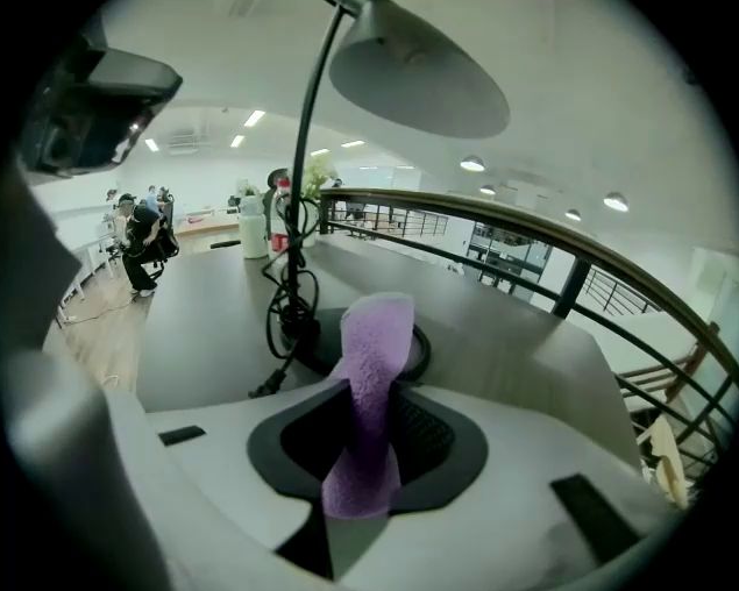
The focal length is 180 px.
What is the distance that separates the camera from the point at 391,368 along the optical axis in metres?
0.091

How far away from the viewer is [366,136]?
8.232 feet

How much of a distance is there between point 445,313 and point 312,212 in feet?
1.850

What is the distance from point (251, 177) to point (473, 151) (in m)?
6.463

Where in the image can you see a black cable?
(282, 313)

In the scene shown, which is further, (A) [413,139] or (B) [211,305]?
(A) [413,139]

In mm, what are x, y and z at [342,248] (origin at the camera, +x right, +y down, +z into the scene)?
(-106, -187, 679)

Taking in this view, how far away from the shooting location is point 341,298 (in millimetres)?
343

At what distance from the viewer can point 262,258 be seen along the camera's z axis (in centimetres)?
48.5

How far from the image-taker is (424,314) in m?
0.323

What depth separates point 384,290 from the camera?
0.398 m

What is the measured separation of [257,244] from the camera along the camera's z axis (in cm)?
46.8

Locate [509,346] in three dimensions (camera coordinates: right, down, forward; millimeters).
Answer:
(249, 91, 260)

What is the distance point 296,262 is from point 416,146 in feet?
14.958

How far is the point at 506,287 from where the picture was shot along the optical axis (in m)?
5.373

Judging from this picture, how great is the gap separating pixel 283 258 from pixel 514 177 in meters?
5.858

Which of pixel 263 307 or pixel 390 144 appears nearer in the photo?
pixel 263 307

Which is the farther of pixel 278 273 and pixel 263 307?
pixel 278 273
